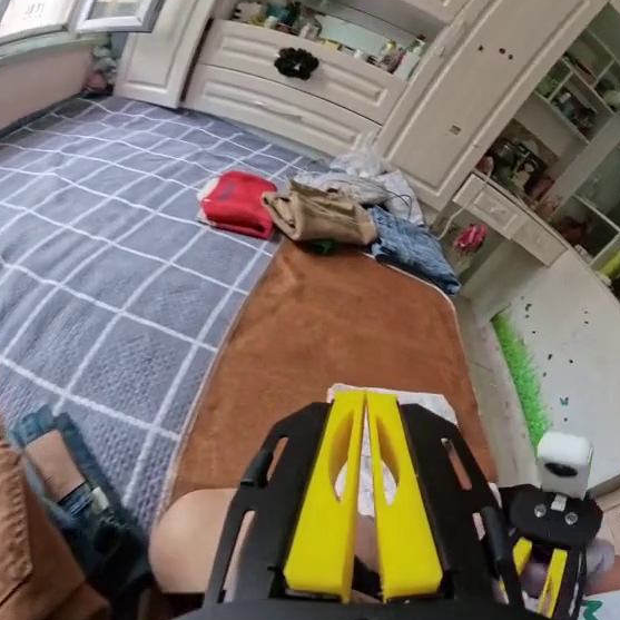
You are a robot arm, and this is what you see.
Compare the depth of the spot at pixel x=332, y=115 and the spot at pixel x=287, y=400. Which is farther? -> The spot at pixel x=332, y=115.
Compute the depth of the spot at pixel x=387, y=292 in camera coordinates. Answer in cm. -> 144 centimeters.
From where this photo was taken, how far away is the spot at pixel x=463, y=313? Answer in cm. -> 325 centimeters.
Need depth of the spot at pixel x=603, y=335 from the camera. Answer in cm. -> 169 centimeters.
